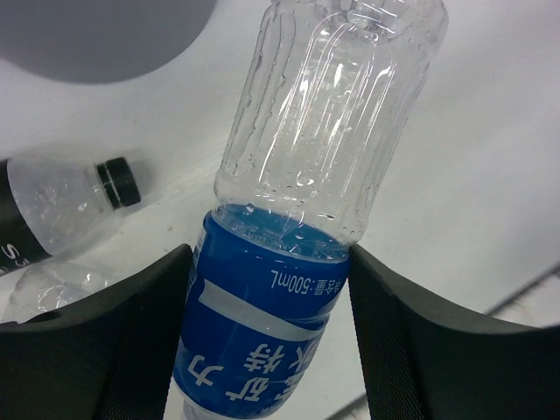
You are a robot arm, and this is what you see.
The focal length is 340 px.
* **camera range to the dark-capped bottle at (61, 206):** 7.5 in
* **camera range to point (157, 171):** 9.4 in
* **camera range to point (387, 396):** 3.4 in
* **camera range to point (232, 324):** 4.5 in
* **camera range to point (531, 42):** 11.3 in
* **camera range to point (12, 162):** 7.1 in
